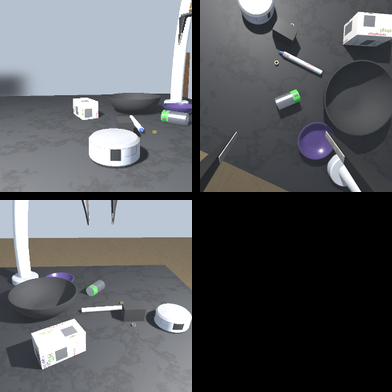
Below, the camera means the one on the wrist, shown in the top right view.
Q: Tell me the distance from the camera to the battery @ x=287, y=99.
(1) 10.8 inches (2) 21.4 inches
A: 1
Q: Tell me the distance from the camera to the can @ x=256, y=2.
(1) 3.0 inches (2) 10.0 inches (3) 5.5 inches
A: 2
Q: Tell me the distance from the camera to the bowl @ x=315, y=141.
(1) 7.0 inches (2) 3.9 inches (3) 12.5 inches (4) 2.2 inches
A: 3
Q: Tell me the distance from the camera to the box @ x=369, y=29.
(1) 5.1 inches (2) 10.1 inches (3) 14.2 inches (4) 7.2 inches
A: 2
Q: Tell me the distance from the camera to the marker @ x=301, y=62.
(1) 55.3 inches (2) 11.5 inches (3) 25.2 inches (4) 5.2 inches
A: 2
